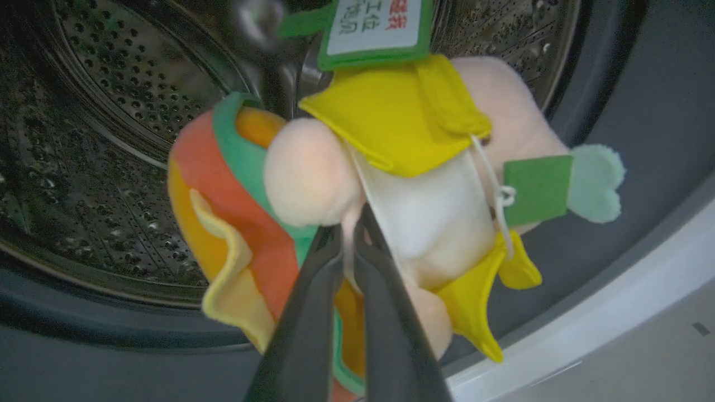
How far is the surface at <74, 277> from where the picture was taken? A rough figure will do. It's 15 centimetres away.
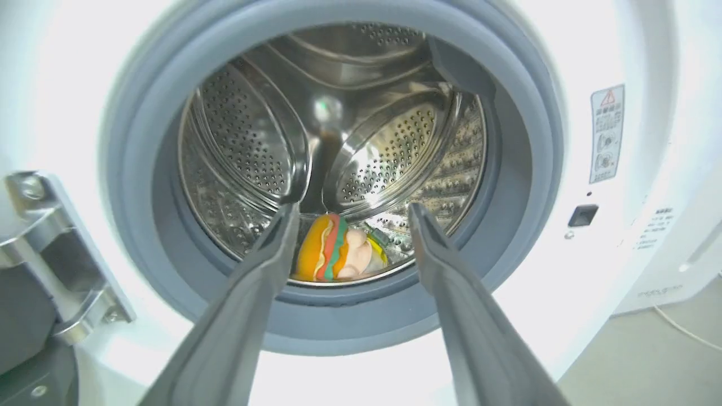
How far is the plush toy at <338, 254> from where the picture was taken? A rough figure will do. It's 43 centimetres away.
